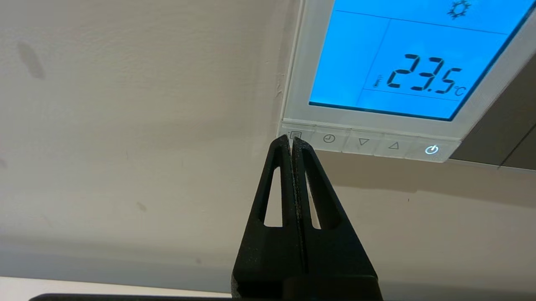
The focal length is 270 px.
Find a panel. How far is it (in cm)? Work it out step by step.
Pixel: (299, 75)
Endpoints: (289, 81), (512, 81)
Apparent size = 512 - 289 = 223 px
Actual size ~ 8.6 cm
Depth = focal length * actual size / apparent size = 270 * 8.6 / 223 = 10.4 cm
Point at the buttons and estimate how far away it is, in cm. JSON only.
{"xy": [363, 142], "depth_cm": 12.6}
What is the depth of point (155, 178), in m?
0.175
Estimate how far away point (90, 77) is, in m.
0.127
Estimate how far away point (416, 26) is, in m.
0.092
